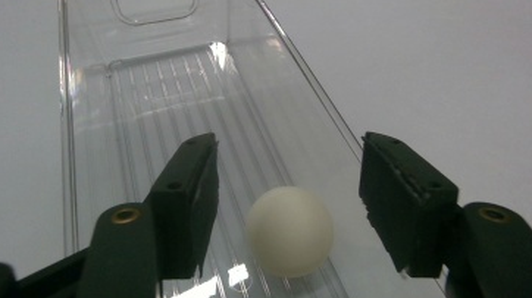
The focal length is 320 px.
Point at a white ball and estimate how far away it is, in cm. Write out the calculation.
Position in the image: (290, 231)
Opposite edges: (276, 188), (304, 273)
Span in pixels = sqrt((304 - 276)^2 + (273 - 188)^2) = 89 px
Real span: about 4.1 cm
Distance from the camera = focal length * real span / span in pixels = 320 * 4.1 / 89 = 14.7 cm
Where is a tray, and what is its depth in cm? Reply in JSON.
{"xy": [184, 68], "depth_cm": 24.1}
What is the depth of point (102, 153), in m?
0.196
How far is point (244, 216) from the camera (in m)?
0.178
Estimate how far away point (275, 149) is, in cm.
20.4
